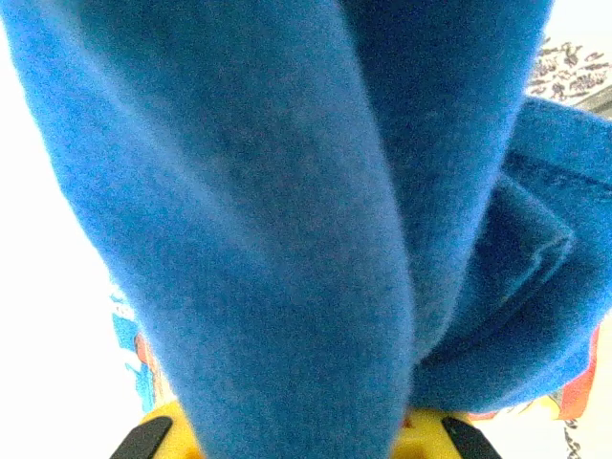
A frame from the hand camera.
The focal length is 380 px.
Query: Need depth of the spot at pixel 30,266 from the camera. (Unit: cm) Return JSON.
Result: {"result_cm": 26.3}
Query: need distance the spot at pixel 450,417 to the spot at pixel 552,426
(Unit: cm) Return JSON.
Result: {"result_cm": 41.0}
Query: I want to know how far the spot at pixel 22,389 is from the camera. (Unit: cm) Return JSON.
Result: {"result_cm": 25.0}
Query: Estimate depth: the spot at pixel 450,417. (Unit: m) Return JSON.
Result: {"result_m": 0.065}
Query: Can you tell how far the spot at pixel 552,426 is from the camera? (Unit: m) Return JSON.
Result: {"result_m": 0.371}
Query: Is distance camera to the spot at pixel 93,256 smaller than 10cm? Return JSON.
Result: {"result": false}
